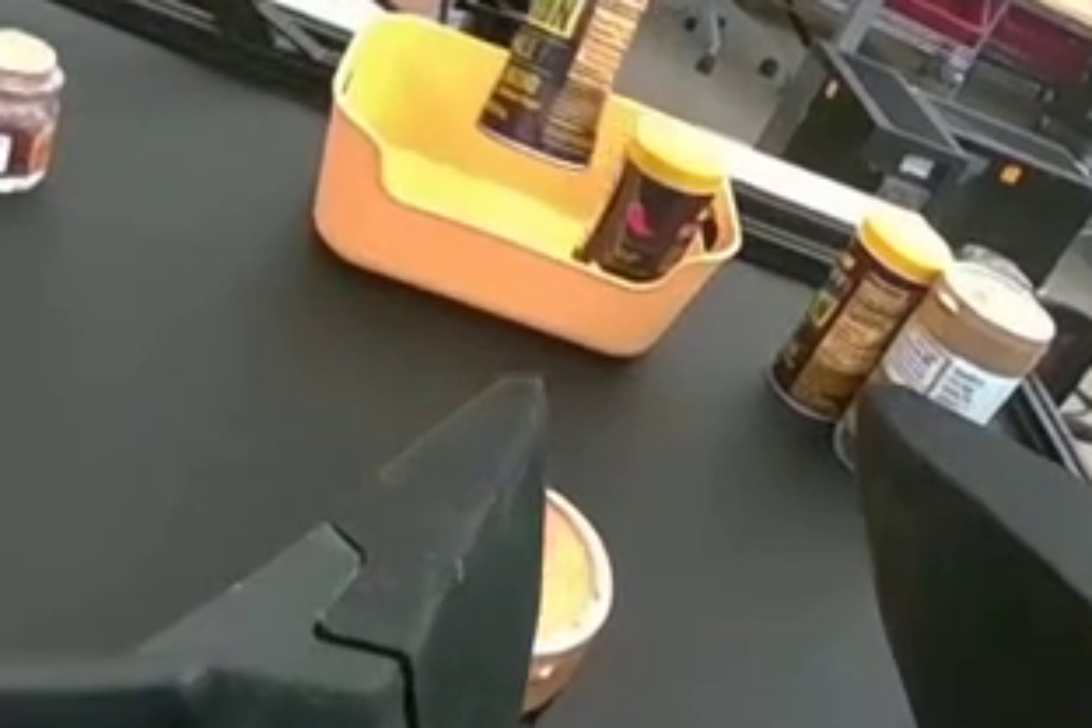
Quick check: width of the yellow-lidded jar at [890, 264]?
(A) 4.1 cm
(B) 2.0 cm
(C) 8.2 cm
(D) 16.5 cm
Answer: (A)
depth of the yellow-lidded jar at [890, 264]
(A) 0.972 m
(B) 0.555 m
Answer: (B)
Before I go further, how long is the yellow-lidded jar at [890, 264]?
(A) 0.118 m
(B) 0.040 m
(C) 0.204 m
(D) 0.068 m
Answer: (A)
